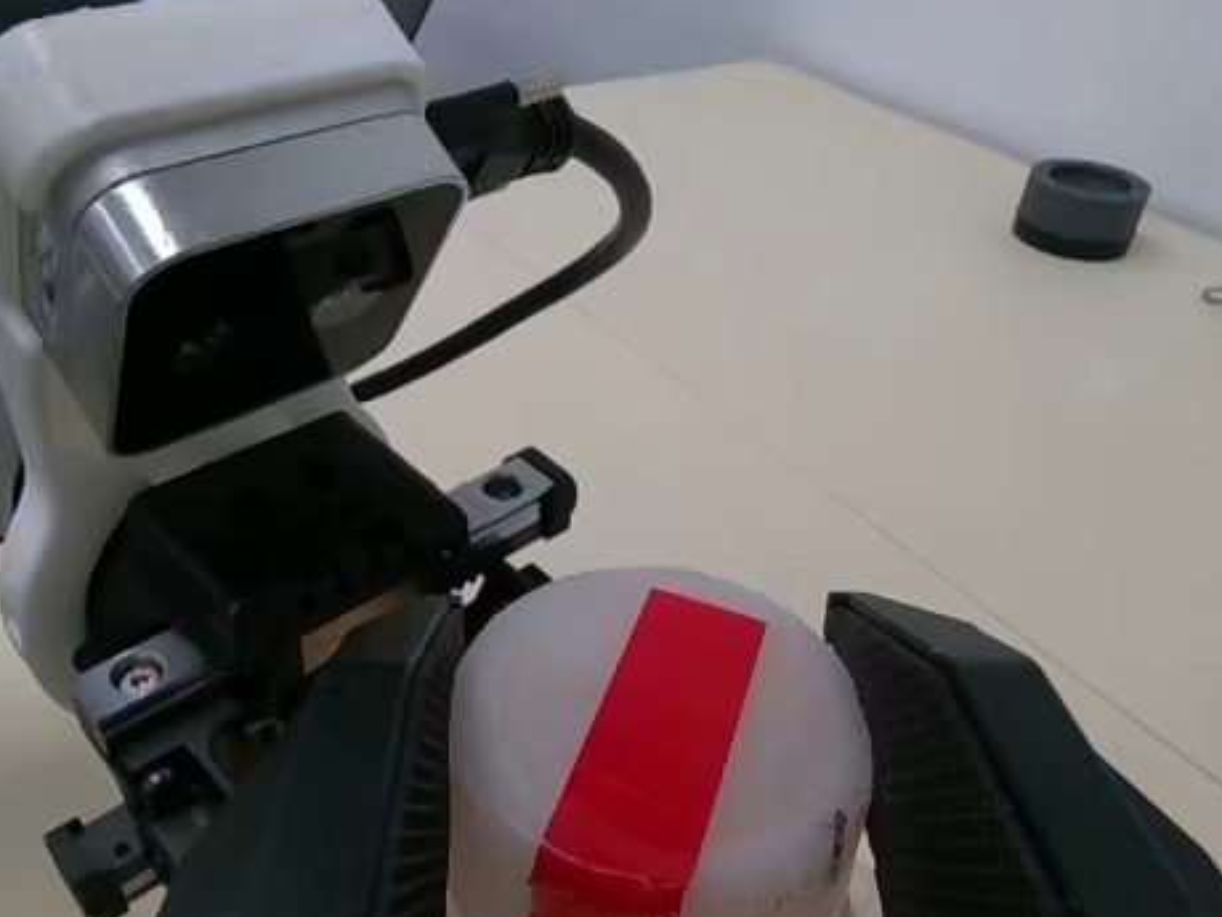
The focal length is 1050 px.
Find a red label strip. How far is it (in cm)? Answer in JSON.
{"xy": [625, 833], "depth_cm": 8.1}
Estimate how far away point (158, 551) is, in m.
0.14
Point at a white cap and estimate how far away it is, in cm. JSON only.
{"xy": [662, 748], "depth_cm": 8.7}
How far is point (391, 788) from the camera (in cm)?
6.9
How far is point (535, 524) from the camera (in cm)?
15.9
